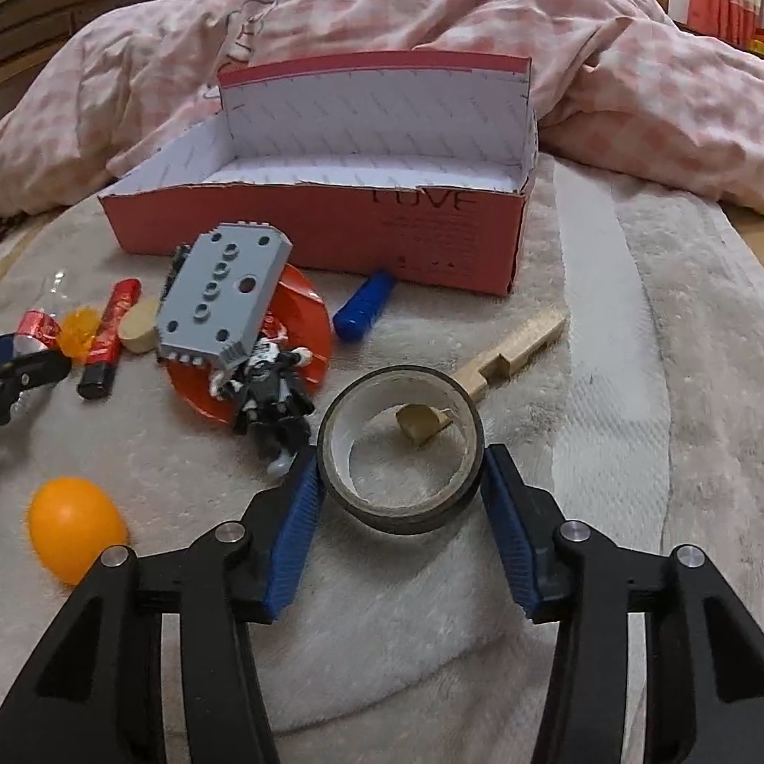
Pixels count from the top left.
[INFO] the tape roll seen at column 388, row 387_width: 5 cm.
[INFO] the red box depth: 30 cm.
